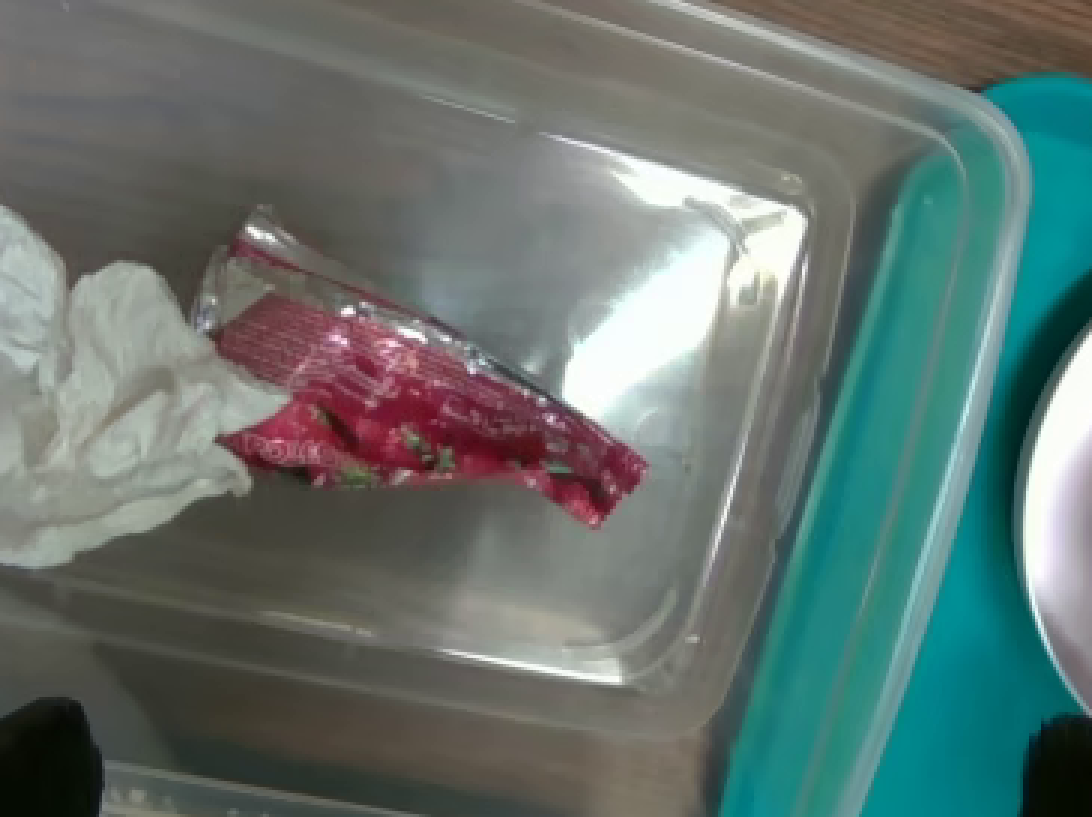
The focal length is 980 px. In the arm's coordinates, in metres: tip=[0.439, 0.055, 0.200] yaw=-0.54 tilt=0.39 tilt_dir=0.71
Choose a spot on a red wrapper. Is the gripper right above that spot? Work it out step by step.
Red wrapper: at (414, 411)
Where the gripper would land: (481, 475)
Gap right in the picture ≈ -0.018 m
Gap up in the picture ≈ 0.018 m
Picture right, in the arm's axes = (cos(yaw), sin(yaw)) = (cos(-0.54), sin(-0.54)) = (0.858, -0.514)
Picture up, in the arm's axes = (-sin(yaw), cos(yaw)) = (0.514, 0.858)
Move = gap right × picture right + gap up × picture up = -0.018 × (0.858, -0.514) + 0.018 × (0.514, 0.858) = (-0.006, 0.025) m
New position = tip + move = (0.439, 0.055) + (-0.006, 0.025) = (0.433, 0.080) m
Length of the move = √((-0.006)² + 0.025²) = 0.026 m
Lined up (within 0.02 m)? 0.026 ≥ 0.02, so no
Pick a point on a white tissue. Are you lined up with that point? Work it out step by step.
White tissue: at (94, 396)
Where the gripper would land: (481, 475)
Gap right in the picture ≈ -0.096 m
Gap up in the picture ≈ 0.023 m
Picture right, in the arm's axes = (cos(yaw), sin(yaw)) = (cos(-0.54), sin(-0.54)) = (0.858, -0.514)
Picture up, in the arm's axes = (-sin(yaw), cos(yaw)) = (0.514, 0.858)
Move = gap right × picture right + gap up × picture up = -0.096 × (0.858, -0.514) + 0.023 × (0.514, 0.858) = (-0.071, 0.069) m
New position = tip + move = (0.439, 0.055) + (-0.071, 0.069) = (0.368, 0.124) m
Length of the move = √((-0.071)² + 0.069²) = 0.099 m
Lined up (within 0.02 m)? 0.099 ≥ 0.02, so no
